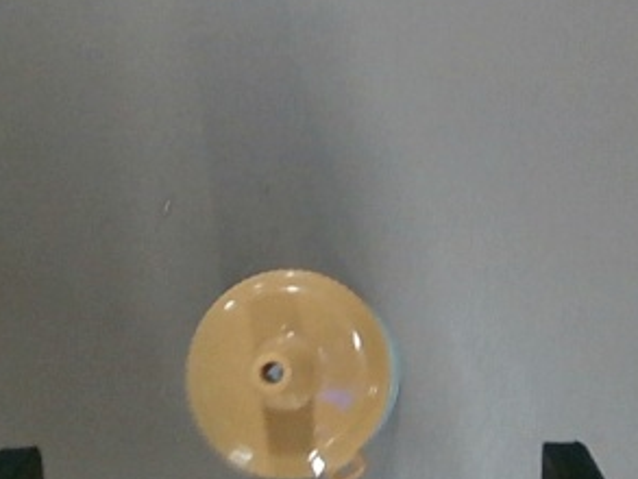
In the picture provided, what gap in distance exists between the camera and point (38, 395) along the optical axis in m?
0.383

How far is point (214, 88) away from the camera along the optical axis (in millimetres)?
399

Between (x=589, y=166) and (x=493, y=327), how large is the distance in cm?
8.7

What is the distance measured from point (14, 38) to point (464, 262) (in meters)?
0.242

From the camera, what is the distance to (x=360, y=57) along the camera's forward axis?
0.398 metres

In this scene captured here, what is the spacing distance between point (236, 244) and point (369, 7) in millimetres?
131

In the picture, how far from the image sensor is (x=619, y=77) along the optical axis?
38.9 centimetres

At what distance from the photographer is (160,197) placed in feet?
1.290

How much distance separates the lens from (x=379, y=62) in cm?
39.7

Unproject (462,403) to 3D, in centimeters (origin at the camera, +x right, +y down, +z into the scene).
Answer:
(6.3, 7.0, 37.2)

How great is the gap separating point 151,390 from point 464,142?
0.589ft

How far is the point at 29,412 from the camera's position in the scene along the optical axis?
1.255 feet

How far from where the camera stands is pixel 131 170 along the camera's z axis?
0.396 m

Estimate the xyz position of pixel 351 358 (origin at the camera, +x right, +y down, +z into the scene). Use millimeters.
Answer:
(10, 36, 266)

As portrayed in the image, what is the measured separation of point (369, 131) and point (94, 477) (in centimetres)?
19.4

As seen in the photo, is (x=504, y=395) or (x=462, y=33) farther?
(x=462, y=33)

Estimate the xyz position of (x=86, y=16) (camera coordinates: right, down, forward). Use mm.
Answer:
(-114, -110, 408)

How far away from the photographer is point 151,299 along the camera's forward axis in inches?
15.22

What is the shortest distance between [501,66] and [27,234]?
0.771ft
